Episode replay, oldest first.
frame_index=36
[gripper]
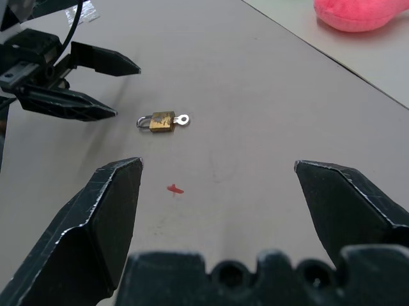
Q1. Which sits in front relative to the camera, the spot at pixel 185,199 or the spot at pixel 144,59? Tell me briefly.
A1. Going with the spot at pixel 185,199.

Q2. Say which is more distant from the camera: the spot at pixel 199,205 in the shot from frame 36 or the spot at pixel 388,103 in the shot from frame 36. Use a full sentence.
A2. The spot at pixel 388,103 in the shot from frame 36 is further away.

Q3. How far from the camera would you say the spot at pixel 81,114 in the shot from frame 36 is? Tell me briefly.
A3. Estimated at 22.2 centimetres.

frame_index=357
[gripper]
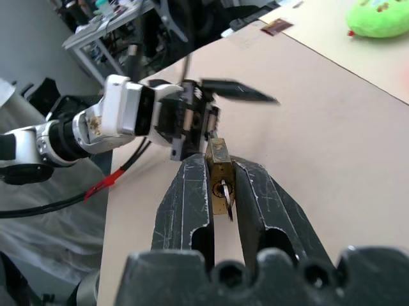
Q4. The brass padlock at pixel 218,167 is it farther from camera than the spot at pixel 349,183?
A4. no

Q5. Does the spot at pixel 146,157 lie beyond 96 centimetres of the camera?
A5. no

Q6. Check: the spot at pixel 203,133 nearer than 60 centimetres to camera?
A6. yes

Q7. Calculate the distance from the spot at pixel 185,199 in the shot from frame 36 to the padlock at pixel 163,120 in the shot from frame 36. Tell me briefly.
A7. 9.3 centimetres

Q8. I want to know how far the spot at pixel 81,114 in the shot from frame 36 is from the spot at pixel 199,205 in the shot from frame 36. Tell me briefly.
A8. Looks like 13.1 centimetres.

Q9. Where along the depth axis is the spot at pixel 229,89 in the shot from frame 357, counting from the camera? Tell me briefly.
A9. That's 23.2 centimetres.

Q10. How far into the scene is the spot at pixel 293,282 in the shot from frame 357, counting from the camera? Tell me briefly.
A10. I'd estimate 4.8 centimetres.

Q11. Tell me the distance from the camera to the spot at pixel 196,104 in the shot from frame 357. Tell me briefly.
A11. That's 22.8 centimetres.

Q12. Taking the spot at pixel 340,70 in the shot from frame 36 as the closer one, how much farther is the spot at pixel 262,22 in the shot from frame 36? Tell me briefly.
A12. Around 9.2 centimetres deeper.

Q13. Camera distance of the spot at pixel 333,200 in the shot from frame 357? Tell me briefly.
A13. 23.3 centimetres from the camera.

